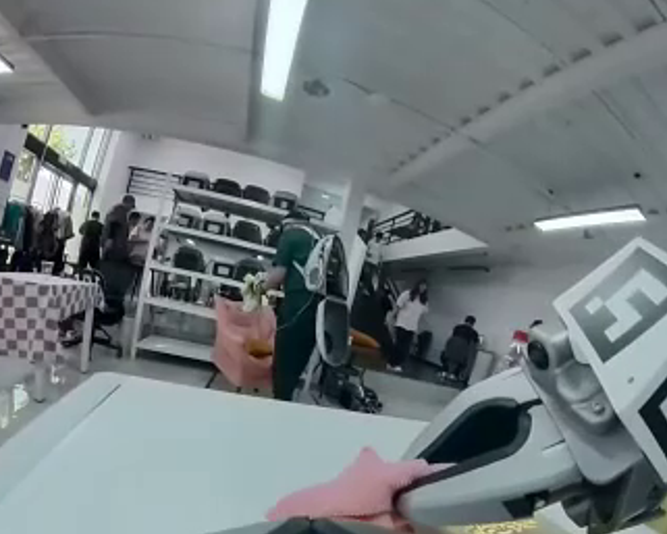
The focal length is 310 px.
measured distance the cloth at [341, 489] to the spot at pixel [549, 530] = 0.20 metres
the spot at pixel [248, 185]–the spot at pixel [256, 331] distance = 1.73 metres
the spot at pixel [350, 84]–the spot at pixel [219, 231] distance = 1.98 metres
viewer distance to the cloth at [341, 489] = 0.14 metres
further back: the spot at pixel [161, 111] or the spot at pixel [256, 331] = the spot at pixel [161, 111]
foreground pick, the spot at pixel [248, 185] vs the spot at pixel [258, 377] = the spot at pixel [258, 377]
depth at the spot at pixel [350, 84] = 2.79 metres
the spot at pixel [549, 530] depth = 0.17 metres
